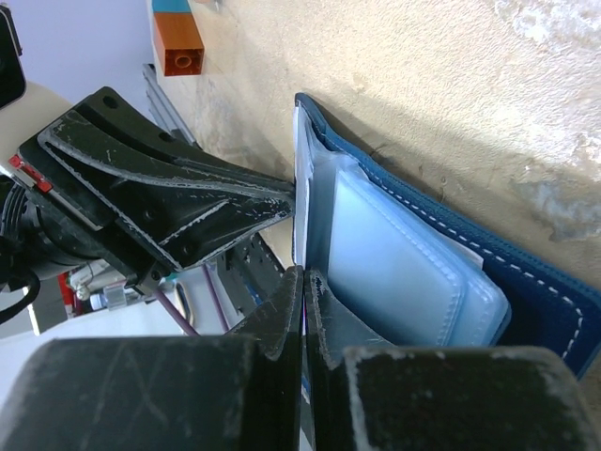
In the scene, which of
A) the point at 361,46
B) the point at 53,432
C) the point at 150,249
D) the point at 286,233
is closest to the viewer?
the point at 53,432

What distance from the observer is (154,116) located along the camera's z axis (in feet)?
1.880

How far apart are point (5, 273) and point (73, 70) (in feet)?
1.407

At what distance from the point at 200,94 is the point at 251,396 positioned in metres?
0.352

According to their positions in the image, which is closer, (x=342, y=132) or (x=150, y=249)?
(x=342, y=132)

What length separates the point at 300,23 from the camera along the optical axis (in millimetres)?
169

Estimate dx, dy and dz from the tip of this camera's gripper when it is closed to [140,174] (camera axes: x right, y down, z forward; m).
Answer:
(-0.079, -0.045, 0.026)

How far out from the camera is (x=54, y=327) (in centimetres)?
111.5

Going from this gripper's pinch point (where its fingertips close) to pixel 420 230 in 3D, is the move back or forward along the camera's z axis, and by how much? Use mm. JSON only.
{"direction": "back", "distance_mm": 35}

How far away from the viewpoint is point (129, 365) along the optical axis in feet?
0.107

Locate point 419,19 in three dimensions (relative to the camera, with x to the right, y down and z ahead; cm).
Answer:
(3.4, -6.5, 11.2)

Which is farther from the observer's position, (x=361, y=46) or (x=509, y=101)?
(x=361, y=46)

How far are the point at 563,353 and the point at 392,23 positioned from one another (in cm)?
11.0

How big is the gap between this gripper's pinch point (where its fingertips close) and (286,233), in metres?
0.092

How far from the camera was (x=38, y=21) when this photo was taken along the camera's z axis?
0.459 m

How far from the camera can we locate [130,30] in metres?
0.517

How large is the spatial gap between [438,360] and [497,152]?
0.084 metres

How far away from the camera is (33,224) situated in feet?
0.704

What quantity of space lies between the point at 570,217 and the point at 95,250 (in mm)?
208

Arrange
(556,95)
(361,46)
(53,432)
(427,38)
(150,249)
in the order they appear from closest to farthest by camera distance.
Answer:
(53,432) → (556,95) → (427,38) → (361,46) → (150,249)

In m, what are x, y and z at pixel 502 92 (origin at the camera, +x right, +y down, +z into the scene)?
(0.050, -0.036, 0.095)

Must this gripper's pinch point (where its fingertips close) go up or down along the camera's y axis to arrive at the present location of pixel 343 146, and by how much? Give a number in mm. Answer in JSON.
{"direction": "up", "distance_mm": 52}

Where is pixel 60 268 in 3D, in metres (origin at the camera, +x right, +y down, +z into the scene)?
(-0.162, 0.024, 0.239)

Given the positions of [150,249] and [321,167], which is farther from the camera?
[150,249]

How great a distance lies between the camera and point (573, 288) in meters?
0.088

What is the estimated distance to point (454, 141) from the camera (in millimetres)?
111

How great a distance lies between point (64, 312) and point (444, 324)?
4.455 feet
